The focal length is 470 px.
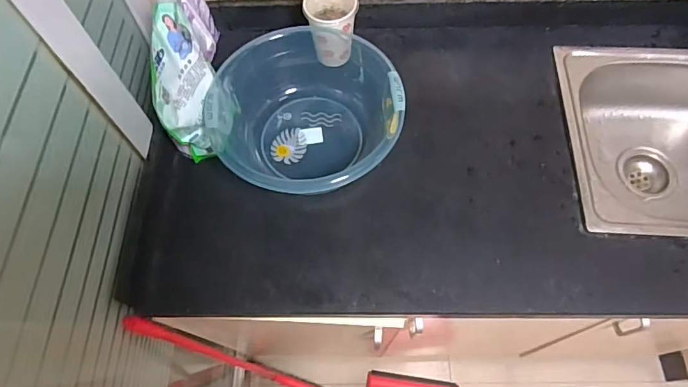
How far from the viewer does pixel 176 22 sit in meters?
0.640

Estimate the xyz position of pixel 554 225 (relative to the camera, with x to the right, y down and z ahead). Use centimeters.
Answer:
(32.4, 4.8, 71.6)

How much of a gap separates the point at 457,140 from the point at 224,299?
0.441 metres

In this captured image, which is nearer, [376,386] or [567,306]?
[567,306]

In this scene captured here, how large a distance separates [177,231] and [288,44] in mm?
358

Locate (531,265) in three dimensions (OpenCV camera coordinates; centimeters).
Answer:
(28.0, 10.6, 69.6)

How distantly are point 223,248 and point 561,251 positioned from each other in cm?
50.7

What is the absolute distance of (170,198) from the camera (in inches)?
29.01

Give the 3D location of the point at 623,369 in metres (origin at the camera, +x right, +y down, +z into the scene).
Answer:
(0.820, 0.512, 1.380)

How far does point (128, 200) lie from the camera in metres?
0.690

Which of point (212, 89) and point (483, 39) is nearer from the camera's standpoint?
point (212, 89)

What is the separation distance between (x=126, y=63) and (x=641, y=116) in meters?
1.001

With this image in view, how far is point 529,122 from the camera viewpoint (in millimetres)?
786

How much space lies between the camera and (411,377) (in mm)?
1398

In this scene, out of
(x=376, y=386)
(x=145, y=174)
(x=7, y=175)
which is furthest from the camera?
(x=376, y=386)

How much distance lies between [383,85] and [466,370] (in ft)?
3.242

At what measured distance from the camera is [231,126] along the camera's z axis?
0.734m

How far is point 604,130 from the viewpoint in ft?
3.017

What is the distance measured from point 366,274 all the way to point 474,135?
29.5cm

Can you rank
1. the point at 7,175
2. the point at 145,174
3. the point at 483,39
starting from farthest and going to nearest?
1. the point at 483,39
2. the point at 145,174
3. the point at 7,175

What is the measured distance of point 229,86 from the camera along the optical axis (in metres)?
0.716

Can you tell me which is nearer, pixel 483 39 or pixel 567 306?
pixel 567 306

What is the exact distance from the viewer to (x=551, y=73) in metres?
0.826
